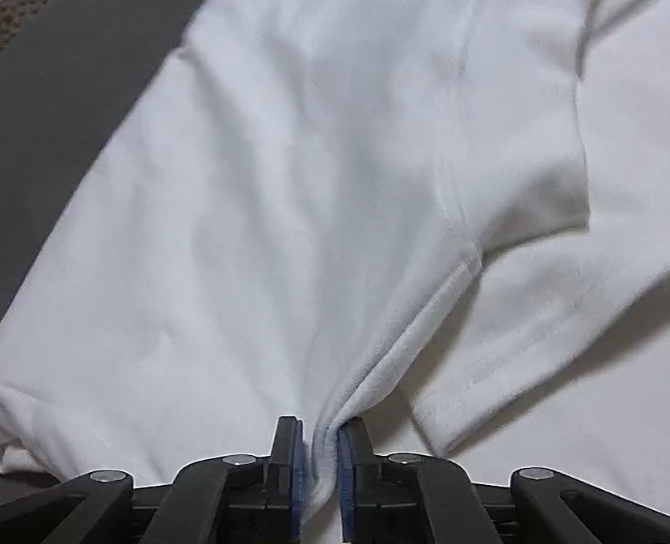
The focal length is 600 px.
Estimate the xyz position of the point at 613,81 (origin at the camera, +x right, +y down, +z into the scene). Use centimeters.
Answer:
(9.2, -6.3, 17.8)

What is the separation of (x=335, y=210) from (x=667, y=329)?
0.104 metres

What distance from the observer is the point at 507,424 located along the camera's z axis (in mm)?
147

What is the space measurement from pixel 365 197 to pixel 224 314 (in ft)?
0.190

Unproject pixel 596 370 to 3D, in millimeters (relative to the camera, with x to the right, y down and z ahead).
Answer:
(69, 26, 148)

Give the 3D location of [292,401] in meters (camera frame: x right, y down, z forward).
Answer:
(-0.012, 0.035, 0.162)

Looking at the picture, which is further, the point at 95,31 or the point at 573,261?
the point at 95,31

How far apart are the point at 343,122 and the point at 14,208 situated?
0.829ft

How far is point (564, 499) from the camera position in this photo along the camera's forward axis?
86 millimetres

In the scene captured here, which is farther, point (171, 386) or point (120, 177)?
point (120, 177)

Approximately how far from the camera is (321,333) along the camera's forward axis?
0.168 meters

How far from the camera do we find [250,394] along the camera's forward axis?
0.557 ft

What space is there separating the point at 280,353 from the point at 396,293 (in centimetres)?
4.0

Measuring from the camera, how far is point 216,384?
0.177m

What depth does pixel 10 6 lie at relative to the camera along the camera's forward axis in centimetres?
142.1

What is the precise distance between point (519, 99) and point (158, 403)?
0.473 ft

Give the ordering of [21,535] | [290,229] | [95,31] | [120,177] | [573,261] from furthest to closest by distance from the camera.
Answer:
[95,31]
[120,177]
[290,229]
[573,261]
[21,535]

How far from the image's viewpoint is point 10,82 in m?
0.496

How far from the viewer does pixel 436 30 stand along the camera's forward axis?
188 millimetres

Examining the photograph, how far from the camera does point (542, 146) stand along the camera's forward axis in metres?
0.157

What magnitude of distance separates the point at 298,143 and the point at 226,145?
0.112ft

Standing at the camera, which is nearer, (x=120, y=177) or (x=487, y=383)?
(x=487, y=383)

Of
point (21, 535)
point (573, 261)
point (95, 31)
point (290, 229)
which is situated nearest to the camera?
point (21, 535)
